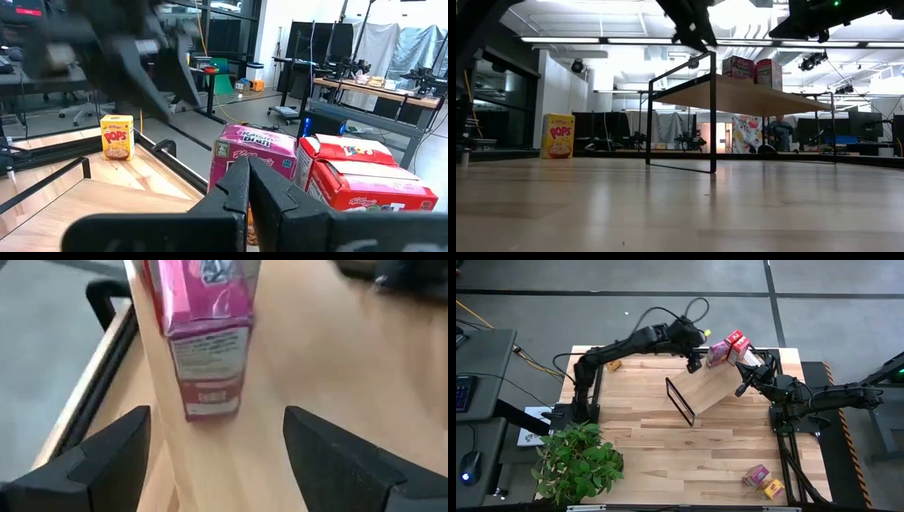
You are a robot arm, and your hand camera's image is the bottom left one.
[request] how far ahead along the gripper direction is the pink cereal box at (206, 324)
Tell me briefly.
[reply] Still 0.041 metres.
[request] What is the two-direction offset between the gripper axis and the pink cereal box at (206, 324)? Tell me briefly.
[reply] The move is 0.005 metres to the left and 0.025 metres up.
